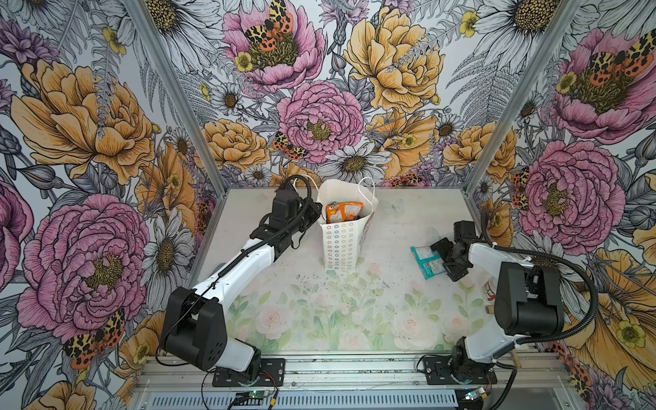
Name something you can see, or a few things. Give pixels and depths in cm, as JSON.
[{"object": "small green circuit board", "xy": [260, 394], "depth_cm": 71.9}]
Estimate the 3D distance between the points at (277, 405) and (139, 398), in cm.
38.8
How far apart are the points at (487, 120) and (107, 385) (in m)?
1.451
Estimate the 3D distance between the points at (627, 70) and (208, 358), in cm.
106.9
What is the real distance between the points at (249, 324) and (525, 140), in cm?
113.4
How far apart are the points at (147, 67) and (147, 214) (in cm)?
44.4
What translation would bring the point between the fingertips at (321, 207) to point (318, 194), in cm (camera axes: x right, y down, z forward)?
-1.0, -4.3, 0.5
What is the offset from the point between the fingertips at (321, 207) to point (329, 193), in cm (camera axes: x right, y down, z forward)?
2.3, -5.1, 10.1
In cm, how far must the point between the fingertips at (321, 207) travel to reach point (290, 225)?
25.3
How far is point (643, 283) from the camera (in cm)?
57.1
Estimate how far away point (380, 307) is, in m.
0.879
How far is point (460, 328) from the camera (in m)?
0.841
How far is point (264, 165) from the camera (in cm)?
117.7
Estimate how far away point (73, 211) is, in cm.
56.0
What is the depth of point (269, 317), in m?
0.861
